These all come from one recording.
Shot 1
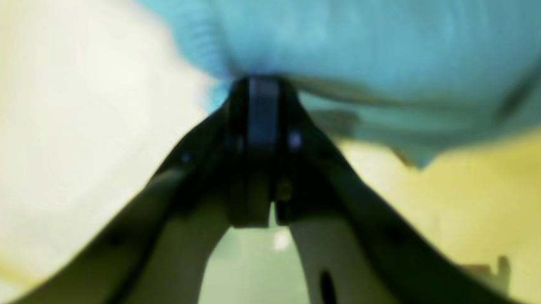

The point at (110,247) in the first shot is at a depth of 61 millimeters.
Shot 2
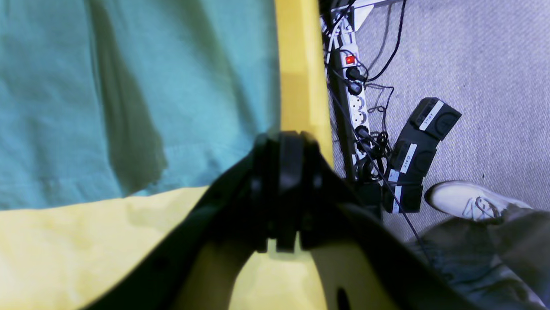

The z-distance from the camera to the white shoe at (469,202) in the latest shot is 853 millimeters.
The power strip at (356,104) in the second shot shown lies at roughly 837 millimeters from the camera.
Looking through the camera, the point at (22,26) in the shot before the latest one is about 144 millimeters away.
